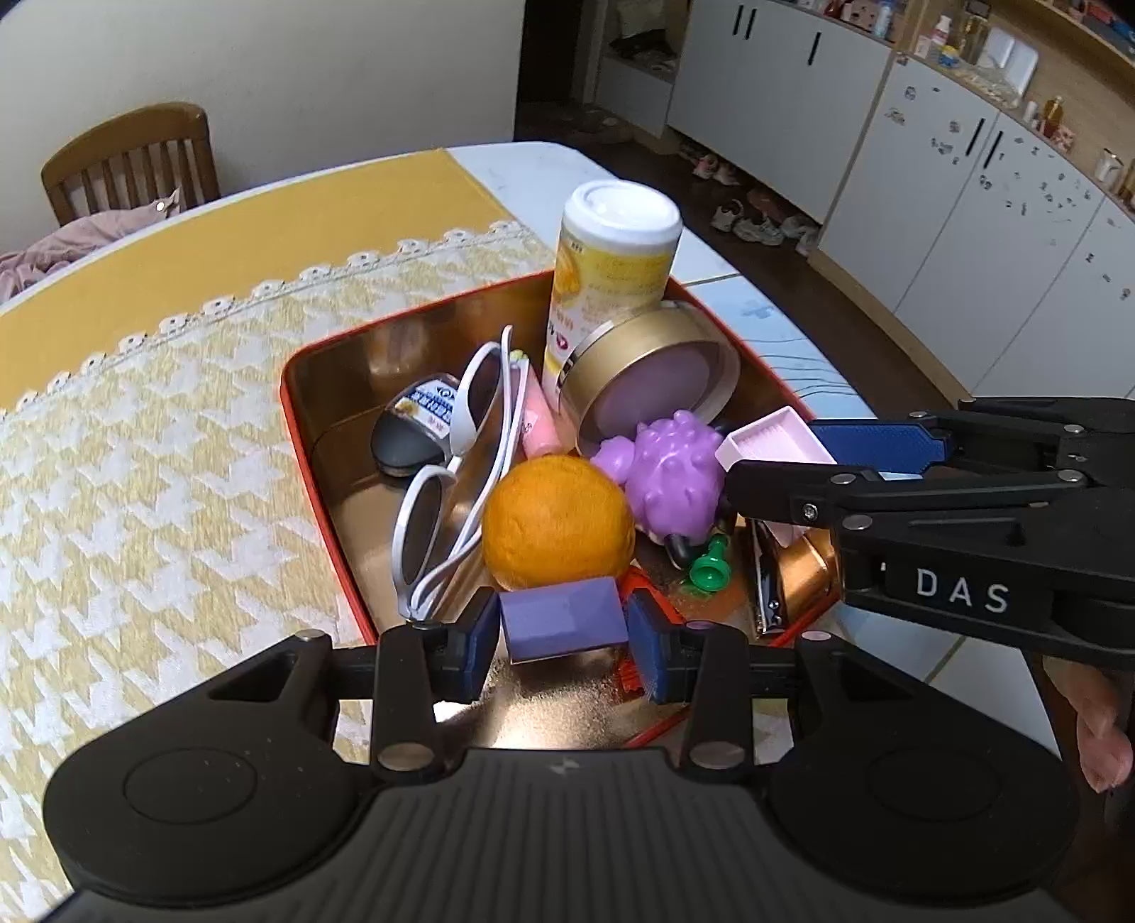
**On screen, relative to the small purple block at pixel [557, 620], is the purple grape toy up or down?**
up

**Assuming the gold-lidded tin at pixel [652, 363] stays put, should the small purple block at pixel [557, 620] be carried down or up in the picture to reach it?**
up

